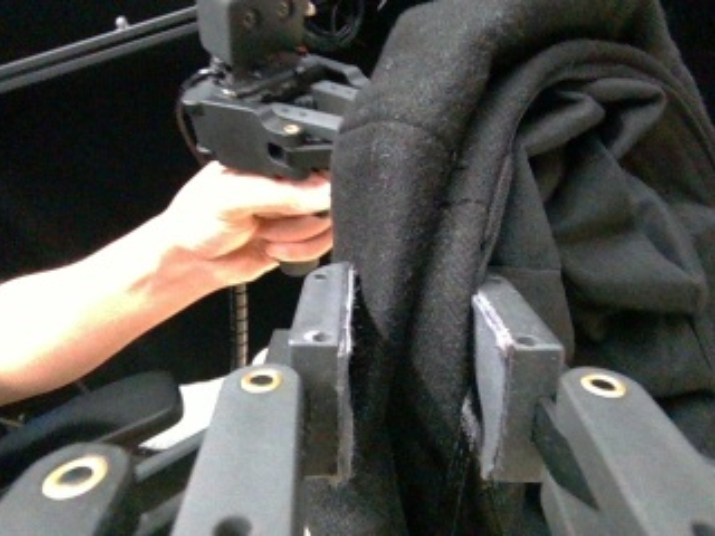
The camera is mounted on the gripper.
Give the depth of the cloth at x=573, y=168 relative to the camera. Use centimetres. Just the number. 16.2
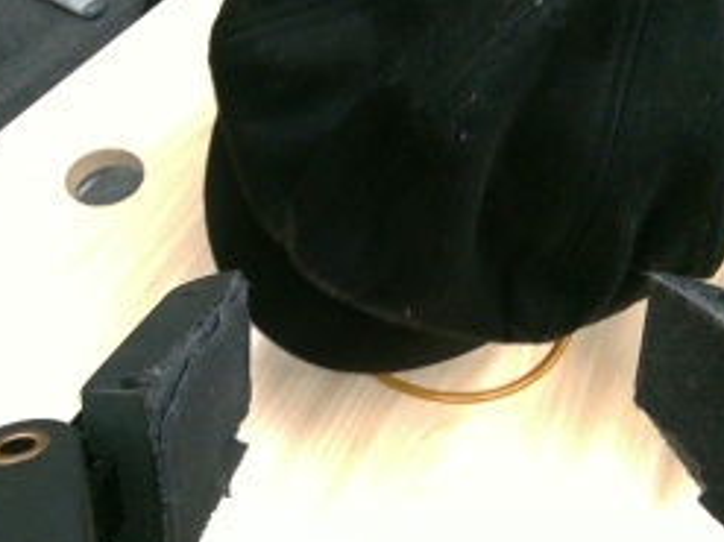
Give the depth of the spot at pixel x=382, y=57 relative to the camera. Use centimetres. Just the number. 17.9
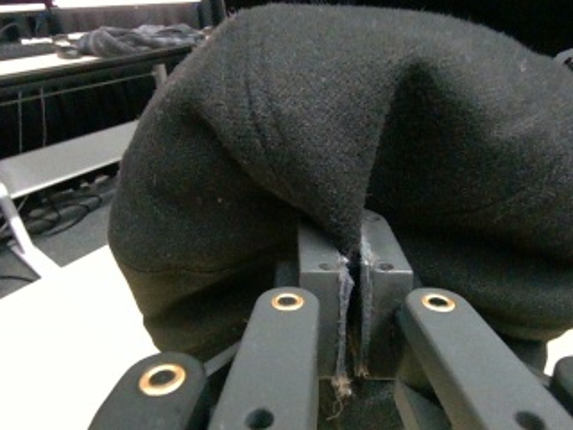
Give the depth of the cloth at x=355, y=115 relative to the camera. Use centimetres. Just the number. 8.1
